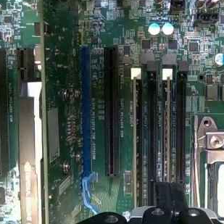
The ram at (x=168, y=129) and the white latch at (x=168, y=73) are 4.0 centimeters apart.
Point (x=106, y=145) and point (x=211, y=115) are 7.9 centimeters apart.
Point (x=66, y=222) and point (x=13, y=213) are 7.1 centimeters apart.
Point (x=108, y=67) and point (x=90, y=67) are 1.4 centimeters apart.
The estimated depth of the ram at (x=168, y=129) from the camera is 19.8 centimeters.
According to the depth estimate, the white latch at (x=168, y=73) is 18.4 centimeters from the camera.
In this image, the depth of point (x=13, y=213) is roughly 22.4 centimeters.
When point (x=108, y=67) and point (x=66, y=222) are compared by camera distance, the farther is point (x=108, y=67).
